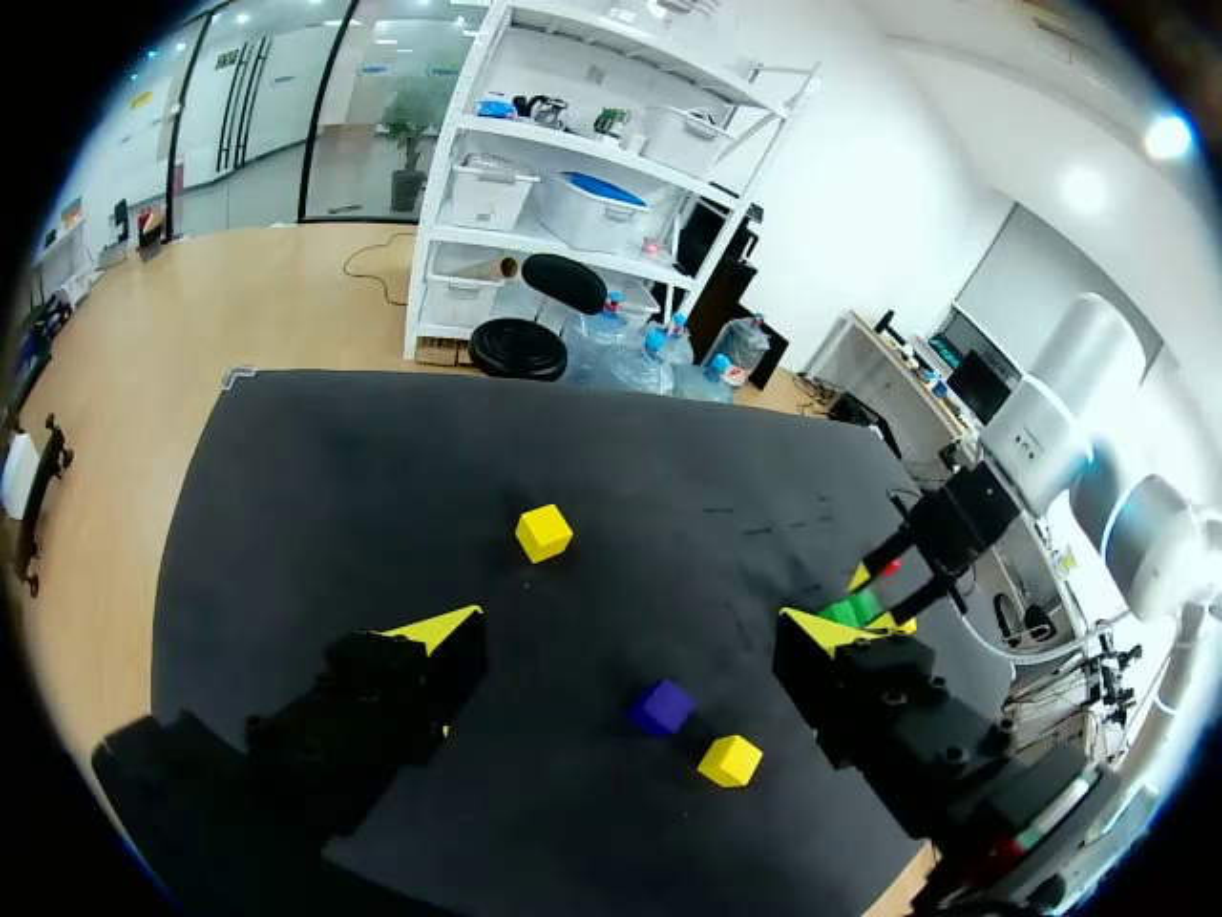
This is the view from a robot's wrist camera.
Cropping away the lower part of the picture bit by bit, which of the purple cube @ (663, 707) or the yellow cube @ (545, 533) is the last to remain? the yellow cube
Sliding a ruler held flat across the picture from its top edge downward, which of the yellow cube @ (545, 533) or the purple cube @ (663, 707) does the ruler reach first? the yellow cube
